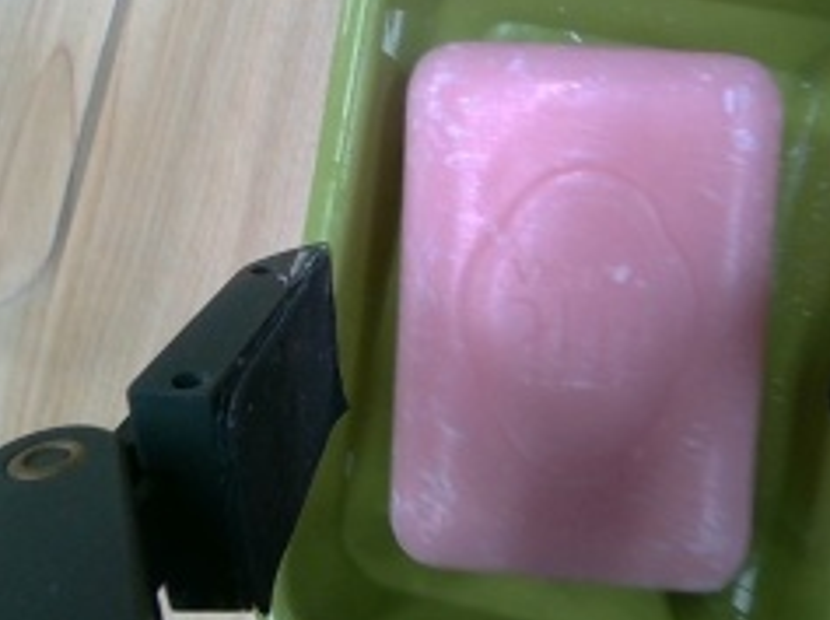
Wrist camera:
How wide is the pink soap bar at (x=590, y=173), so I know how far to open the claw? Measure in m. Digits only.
0.049

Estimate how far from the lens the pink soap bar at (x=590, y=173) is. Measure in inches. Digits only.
3.9

